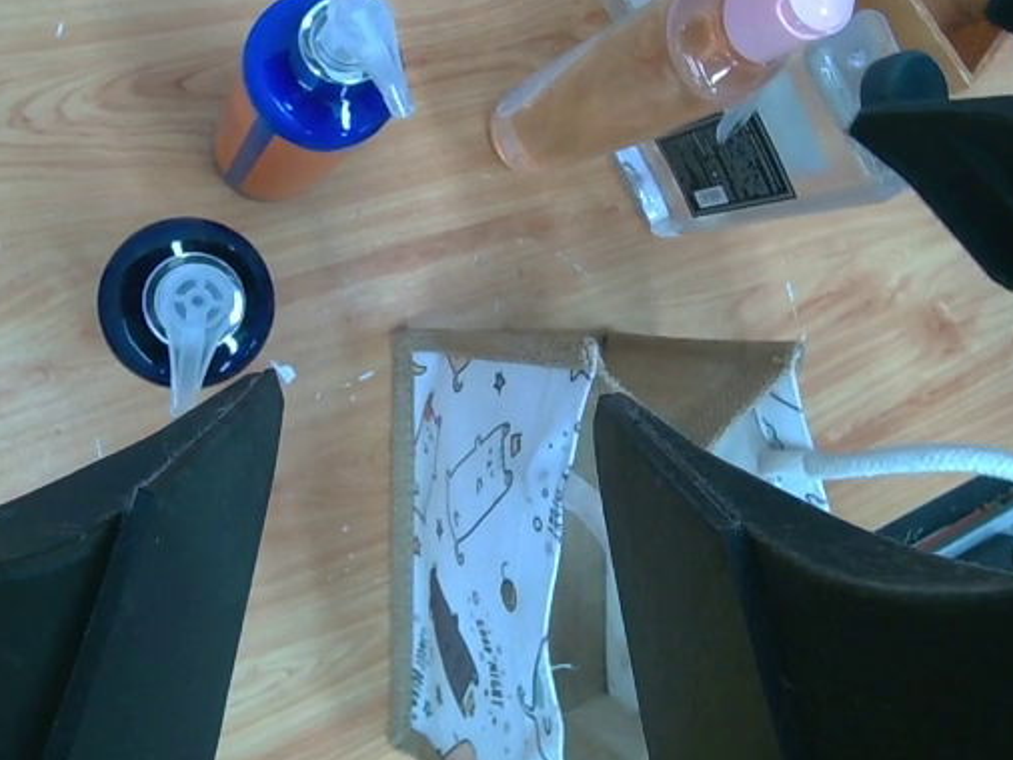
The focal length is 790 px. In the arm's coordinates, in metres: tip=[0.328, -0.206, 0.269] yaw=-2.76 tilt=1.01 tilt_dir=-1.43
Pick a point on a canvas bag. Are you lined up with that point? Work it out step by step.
Canvas bag: pixel (513, 681)
Where the gripper would land if lowered vertically: (259, 381)
Error right in the picture ≈ 0.083 m
Error up in the picture ≈ -0.109 m
Picture right, in the arm's axes = (cos(yaw), sin(yaw)) = (cos(-2.76), sin(-2.76)) = (-0.928, -0.372)
Picture up, in the arm's axes = (-sin(yaw), cos(yaw)) = (0.372, -0.928)
Move = error right · picture right + error up · picture up = 0.083 · (-0.928, -0.372) + (-0.109) · (0.372, -0.928) = (-0.118, 0.070) m
Target = tip + move = (0.328, -0.206) + (-0.118, 0.070) = (0.210, -0.136) m
Distance to move = √((-0.118)² + 0.070²) = 0.137 m
Lined up (within 0.02 m)? 0.137 ≥ 0.02, so no
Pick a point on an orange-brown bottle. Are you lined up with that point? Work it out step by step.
Orange-brown bottle: pixel (321, 85)
Where the gripper would land if lowered vertically: (259, 381)
Error right in the picture ≈ -0.005 m, after correcting for the viewing angle (in raw pixels, the point is right of the landing spot)
Error up in the picture ≈ 0.096 m
Picture right, in the arm's axes = (cos(yaw), sin(yaw)) = (cos(-2.76), sin(-2.76)) = (-0.928, -0.372)
Picture up, in the arm's axes = (-sin(yaw), cos(yaw)) = (0.372, -0.928)
Move = error right · picture right + error up · picture up = -0.005 · (-0.928, -0.372) + 0.096 · (0.372, -0.928) = (0.040, -0.087) m
Target = tip + move = (0.328, -0.206) + (0.040, -0.087) = (0.368, -0.293) m
Distance to move = √(0.040² + (-0.087)²) = 0.096 m
Lined up (within 0.02 m)? 0.096 ≥ 0.02, so no
